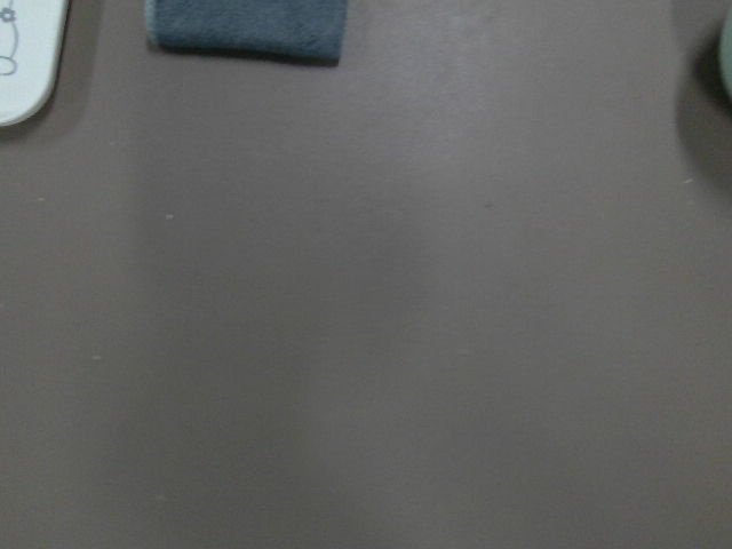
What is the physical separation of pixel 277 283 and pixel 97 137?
14.6cm

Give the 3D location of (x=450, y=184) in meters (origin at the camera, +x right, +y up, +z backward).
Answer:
(0.053, 0.056, -0.339)

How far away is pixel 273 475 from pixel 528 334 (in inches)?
7.07

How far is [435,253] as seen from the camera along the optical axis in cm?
33.5

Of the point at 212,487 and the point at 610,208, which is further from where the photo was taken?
the point at 610,208

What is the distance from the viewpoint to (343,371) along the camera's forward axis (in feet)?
1.073

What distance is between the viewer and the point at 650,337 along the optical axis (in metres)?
0.336

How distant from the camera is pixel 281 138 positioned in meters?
0.337

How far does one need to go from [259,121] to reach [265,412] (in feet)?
0.598

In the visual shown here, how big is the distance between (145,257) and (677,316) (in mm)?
338

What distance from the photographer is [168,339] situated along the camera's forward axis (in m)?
0.324

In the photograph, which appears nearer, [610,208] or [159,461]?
[159,461]

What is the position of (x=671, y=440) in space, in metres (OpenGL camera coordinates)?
(0.191, -0.106, -0.332)

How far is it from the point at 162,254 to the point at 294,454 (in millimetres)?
147

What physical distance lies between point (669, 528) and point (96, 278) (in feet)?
1.270

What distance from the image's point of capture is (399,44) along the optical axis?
34.5 centimetres

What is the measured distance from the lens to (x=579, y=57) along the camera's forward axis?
0.349m

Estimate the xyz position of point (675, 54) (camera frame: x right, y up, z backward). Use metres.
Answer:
(0.205, 0.145, -0.351)

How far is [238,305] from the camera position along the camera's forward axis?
1.075 ft

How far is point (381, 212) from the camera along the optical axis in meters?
0.336
